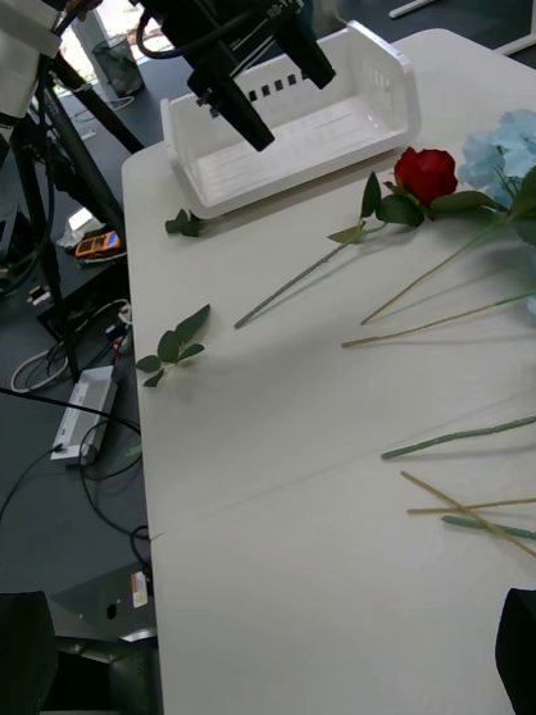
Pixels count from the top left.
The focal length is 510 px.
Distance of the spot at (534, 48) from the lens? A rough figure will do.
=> ~91 in
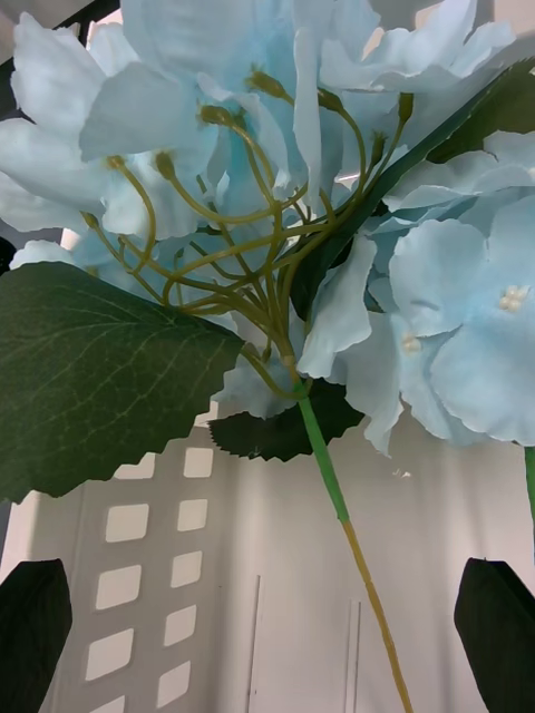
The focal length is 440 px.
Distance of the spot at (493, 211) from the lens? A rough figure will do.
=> ~4 in
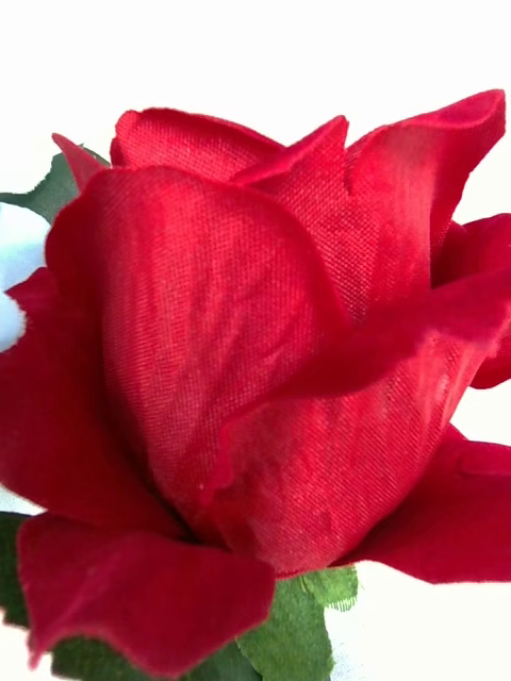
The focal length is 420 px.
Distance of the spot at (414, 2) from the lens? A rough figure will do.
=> ~4 in
